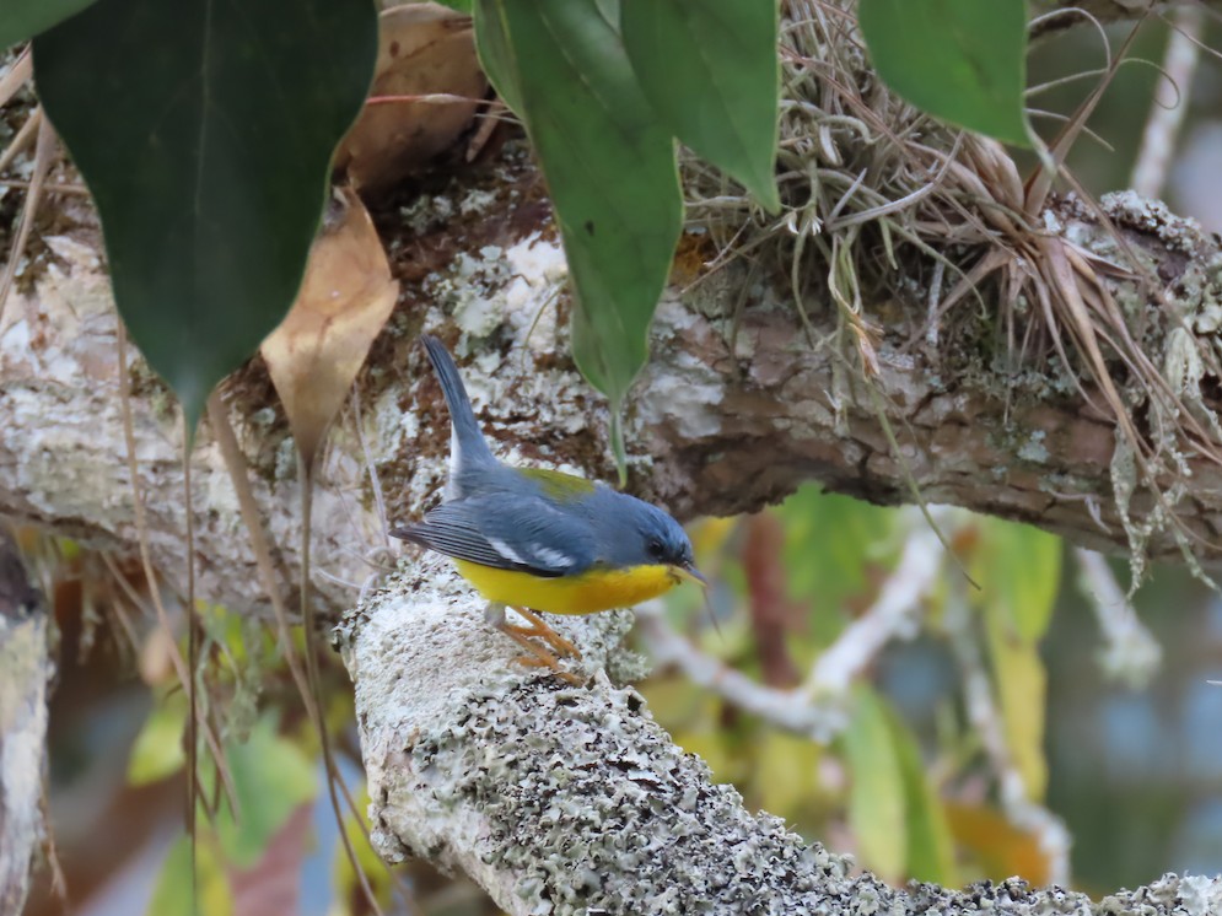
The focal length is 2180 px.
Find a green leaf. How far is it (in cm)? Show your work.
Pixel: (876, 786)
Edge pixels: (862, 685), (889, 879)
Size in pixels = √((889 − 862)² + (879 − 685)²) = 196 px
True size ≈ 8.1 cm
Depth = focal length × true size ÷ size in pixels = 2180 × 8.1 ÷ 196 = 90.1 cm
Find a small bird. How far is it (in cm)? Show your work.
Pixel: (544, 532)
Edge pixels: (420, 344), (644, 599)
Size in pixels = √((644 − 420)² + (599 − 344)²) = 339 px
True size ≈ 9.0 cm
Depth = focal length × true size ÷ size in pixels = 2180 × 9.0 ÷ 339 = 57.9 cm
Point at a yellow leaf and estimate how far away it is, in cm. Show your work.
Pixel: (332, 322)
Edge pixels: (296, 445), (361, 204)
Size in pixels = √((361 − 296)² + (445 − 204)²) = 250 px
True size ≈ 6.5 cm
Depth = focal length × true size ÷ size in pixels = 2180 × 6.5 ÷ 250 = 56.7 cm
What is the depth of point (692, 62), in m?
0.370
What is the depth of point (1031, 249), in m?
0.577
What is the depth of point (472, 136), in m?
0.618
